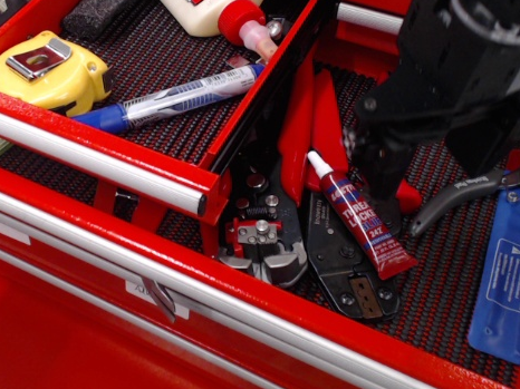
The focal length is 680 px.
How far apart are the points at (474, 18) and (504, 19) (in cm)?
1.0
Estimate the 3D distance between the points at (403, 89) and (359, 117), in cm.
2.5
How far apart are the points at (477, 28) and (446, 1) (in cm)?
2.4
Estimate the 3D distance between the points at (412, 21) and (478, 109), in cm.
4.6
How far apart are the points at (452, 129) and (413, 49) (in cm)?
4.3
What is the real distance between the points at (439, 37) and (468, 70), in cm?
2.0
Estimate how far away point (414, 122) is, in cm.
29.8
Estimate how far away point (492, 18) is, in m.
0.25
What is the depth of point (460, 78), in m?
0.27
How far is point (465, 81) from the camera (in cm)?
26.6
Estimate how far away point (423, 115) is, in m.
0.28
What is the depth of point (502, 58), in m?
0.26
